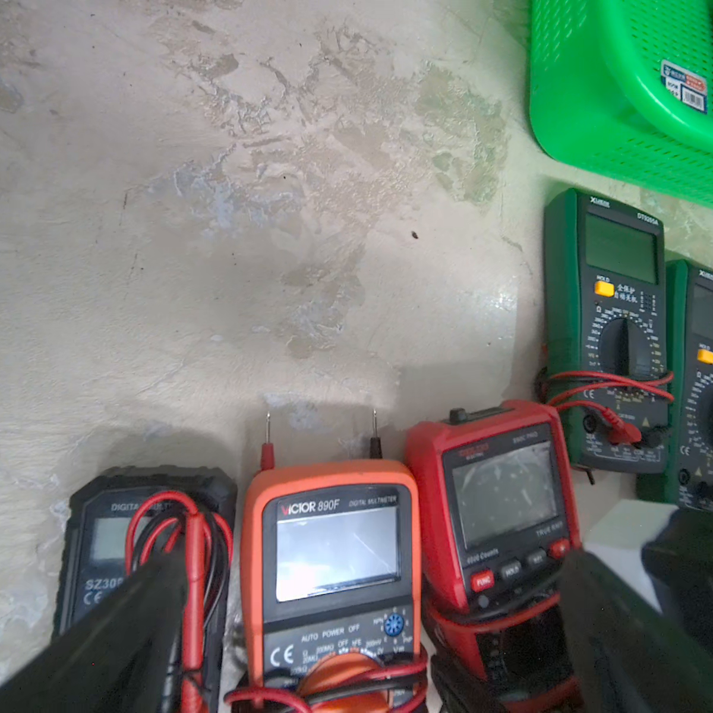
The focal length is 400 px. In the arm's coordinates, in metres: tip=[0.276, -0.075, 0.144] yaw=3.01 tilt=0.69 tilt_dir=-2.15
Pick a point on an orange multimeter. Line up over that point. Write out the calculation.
Orange multimeter: at (332, 530)
Where the gripper would land: (315, 499)
Error right in the picture ≈ 0.009 m
Error up in the picture ≈ -0.013 m
Picture right, in the arm's axes = (cos(yaw), sin(yaw)) = (cos(3.01), sin(3.01)) = (-0.991, 0.131)
Picture up, in the arm's axes = (-sin(yaw), cos(yaw)) = (-0.131, -0.991)
Move = error right × picture right + error up × picture up = 0.009 × (-0.991, 0.131) + (-0.013) × (-0.131, -0.991) = (-0.007, 0.014) m
New position = tip + move = (0.276, -0.075) + (-0.007, 0.014) = (0.269, -0.061) m
Distance to move = √((-0.007)² + 0.014²) = 0.016 m
Lined up to begin with (within 0.02 m)? 0.016 < 0.02, so yes
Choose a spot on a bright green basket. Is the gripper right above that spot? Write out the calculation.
Bright green basket: at (614, 125)
Where the gripper would land: (315, 499)
Error right in the picture ≈ 0.163 m
Error up in the picture ≈ 0.187 m
Picture right, in the arm's axes = (cos(yaw), sin(yaw)) = (cos(3.01), sin(3.01)) = (-0.991, 0.131)
Picture up, in the arm's axes = (-sin(yaw), cos(yaw)) = (-0.131, -0.991)
Move = error right × picture right + error up × picture up = 0.163 × (-0.991, 0.131) + 0.187 × (-0.131, -0.991) = (-0.186, -0.164) m
New position = tip + move = (0.276, -0.075) + (-0.186, -0.164) = (0.090, -0.239) m
Distance to move = √((-0.186)² + (-0.164)²) = 0.248 m
Lined up (within 0.02 m)? 0.248 ≥ 0.02, so no
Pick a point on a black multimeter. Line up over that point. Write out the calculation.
Black multimeter: at (103, 506)
Where the gripper would land: (315, 499)
Error right in the picture ≈ -0.084 m
Error up in the picture ≈ 0.000 m
Picture right, in the arm's axes = (cos(yaw), sin(yaw)) = (cos(3.01), sin(3.01)) = (-0.991, 0.131)
Picture up, in the arm's axes = (-sin(yaw), cos(yaw)) = (-0.131, -0.991)
Move = error right × picture right + error up × picture up = -0.084 × (-0.991, 0.131) + 0.000 × (-0.131, -0.991) = (0.083, -0.011) m
New position = tip + move = (0.276, -0.075) + (0.083, -0.011) = (0.359, -0.086) m
Distance to move = √(0.083² + (-0.011)²) = 0.084 m
Lined up to begin with (within 0.02 m)? 0.084 ≥ 0.02, so no
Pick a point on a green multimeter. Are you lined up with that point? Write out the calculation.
Green multimeter: at (605, 300)
Where the gripper would land: (315, 499)
Error right in the picture ≈ 0.184 m
Error up in the picture ≈ 0.099 m
Picture right, in the arm's axes = (cos(yaw), sin(yaw)) = (cos(3.01), sin(3.01)) = (-0.991, 0.131)
Picture up, in the arm's axes = (-sin(yaw), cos(yaw)) = (-0.131, -0.991)
Move = error right × picture right + error up × picture up = 0.184 × (-0.991, 0.131) + 0.099 × (-0.131, -0.991) = (-0.195, -0.074) m
New position = tip + move = (0.276, -0.075) + (-0.195, -0.074) = (0.081, -0.149) m
Distance to move = √((-0.195)² + (-0.074)²) = 0.209 m
Lined up (within 0.02 m)? 0.209 ≥ 0.02, so no
